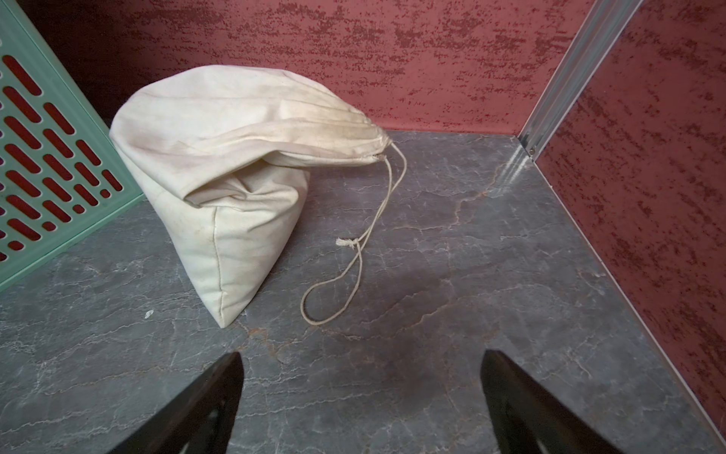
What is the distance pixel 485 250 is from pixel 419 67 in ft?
0.866

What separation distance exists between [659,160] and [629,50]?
0.452 ft

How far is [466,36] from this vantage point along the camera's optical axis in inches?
13.78

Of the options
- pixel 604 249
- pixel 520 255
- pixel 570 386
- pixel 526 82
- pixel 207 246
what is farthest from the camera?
pixel 526 82

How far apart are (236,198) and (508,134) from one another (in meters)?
0.477

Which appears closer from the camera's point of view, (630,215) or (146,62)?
(630,215)

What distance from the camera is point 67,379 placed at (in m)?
0.190

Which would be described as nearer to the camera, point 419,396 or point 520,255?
point 419,396

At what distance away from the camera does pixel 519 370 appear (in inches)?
3.43

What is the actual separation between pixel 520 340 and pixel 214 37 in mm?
484

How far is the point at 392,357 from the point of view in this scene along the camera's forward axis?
21.2 centimetres

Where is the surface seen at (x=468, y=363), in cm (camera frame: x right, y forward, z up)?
(9.2, 21.3, -11.0)

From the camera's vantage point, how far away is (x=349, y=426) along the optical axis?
0.603 ft

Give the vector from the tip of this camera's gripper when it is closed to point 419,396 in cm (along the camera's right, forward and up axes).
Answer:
(4.6, 10.2, -7.5)

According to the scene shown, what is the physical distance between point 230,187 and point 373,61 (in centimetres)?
29.7

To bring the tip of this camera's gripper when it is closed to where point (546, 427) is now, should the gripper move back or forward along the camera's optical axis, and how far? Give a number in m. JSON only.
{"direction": "back", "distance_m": 0.031}

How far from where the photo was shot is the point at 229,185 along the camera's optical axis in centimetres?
17.1

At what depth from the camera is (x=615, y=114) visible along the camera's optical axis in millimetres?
328

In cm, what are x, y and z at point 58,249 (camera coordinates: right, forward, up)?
(-29.3, 24.7, -2.5)

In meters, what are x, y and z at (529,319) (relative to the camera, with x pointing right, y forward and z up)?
(0.160, 0.238, -0.085)

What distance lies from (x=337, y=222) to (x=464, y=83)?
29.3 cm

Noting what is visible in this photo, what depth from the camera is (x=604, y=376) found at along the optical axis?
213 mm

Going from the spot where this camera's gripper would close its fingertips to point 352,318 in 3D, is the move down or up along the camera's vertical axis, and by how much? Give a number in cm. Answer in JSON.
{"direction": "down", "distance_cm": 3.0}

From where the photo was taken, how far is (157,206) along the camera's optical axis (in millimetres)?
178

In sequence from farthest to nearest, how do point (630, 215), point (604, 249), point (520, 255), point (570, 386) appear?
point (604, 249), point (630, 215), point (520, 255), point (570, 386)

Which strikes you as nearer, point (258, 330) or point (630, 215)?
point (258, 330)

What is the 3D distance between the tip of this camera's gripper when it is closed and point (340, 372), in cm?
12.6
